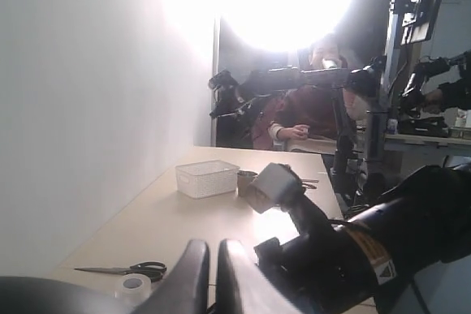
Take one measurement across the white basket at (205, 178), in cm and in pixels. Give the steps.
Physical size ≈ 18.9 cm
Edge pixels: (177, 184), (236, 174)
Apparent size = √((236 - 177)² + (184 - 174)²) = 60 px
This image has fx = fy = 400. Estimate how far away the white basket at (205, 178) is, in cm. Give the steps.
Distance = focal length · physical size / apparent size = 400 · 18.9 / 60 = 126.0 cm
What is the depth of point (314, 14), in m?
2.515
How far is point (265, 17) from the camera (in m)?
2.476
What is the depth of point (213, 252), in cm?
10.7
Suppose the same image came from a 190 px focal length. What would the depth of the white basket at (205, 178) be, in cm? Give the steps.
Distance = focal length · physical size / apparent size = 190 · 18.9 / 60 = 59.8 cm
